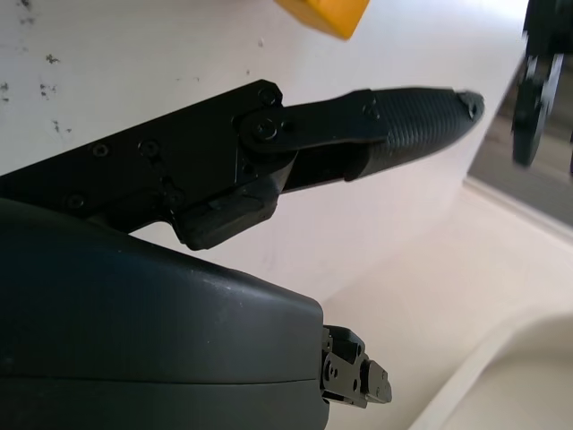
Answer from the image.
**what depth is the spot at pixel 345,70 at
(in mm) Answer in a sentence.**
Relative to the camera, the spot at pixel 345,70 sits at a depth of 362 mm.

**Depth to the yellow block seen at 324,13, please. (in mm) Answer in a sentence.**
The estimated depth of the yellow block seen at 324,13 from the camera is 195 mm.

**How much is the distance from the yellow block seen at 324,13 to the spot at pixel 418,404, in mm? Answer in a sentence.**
The distance of the yellow block seen at 324,13 from the spot at pixel 418,404 is about 588 mm.

